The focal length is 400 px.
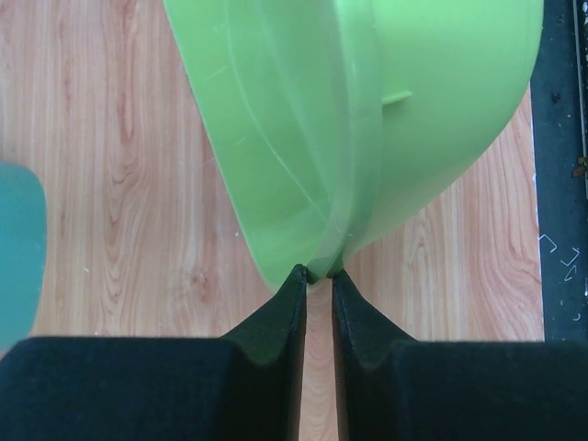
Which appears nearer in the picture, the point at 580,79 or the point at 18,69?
the point at 580,79

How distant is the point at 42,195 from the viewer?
0.44 metres

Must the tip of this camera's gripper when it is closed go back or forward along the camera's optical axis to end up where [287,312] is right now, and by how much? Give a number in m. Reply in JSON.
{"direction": "back", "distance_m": 0.051}

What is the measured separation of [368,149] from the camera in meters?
0.08

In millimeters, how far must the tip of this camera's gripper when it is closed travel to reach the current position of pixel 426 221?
170

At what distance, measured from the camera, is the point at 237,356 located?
37 mm

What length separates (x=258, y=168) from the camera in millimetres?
240

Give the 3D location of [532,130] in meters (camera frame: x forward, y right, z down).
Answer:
(0.268, 0.169, -0.063)

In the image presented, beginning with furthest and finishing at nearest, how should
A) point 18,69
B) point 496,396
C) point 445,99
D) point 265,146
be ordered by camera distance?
1. point 18,69
2. point 265,146
3. point 445,99
4. point 496,396

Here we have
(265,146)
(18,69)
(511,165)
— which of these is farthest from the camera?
(18,69)

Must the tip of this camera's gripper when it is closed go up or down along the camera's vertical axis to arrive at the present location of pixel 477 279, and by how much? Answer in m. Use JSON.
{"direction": "down", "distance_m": 0.023}

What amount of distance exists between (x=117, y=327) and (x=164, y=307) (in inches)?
2.36

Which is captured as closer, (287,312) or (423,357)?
(423,357)

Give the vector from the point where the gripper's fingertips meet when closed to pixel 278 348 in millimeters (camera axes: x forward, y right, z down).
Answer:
(-75, -12, 4)

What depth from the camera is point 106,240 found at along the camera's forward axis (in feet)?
1.33

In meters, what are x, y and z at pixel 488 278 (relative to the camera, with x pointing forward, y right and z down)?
(0.273, 0.139, 0.042)

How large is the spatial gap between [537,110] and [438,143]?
0.752 feet

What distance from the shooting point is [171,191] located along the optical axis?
1.242 ft

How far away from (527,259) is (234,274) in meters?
0.23

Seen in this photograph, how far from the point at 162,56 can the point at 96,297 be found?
0.24 meters

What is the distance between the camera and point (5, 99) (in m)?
0.47

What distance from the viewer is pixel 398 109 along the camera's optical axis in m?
0.09

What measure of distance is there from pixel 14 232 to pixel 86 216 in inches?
2.64

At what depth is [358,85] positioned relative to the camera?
74 mm

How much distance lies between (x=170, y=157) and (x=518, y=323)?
32.4cm

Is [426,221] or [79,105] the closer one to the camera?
[426,221]

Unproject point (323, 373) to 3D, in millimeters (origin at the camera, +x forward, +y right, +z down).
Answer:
(313, 24, 122)
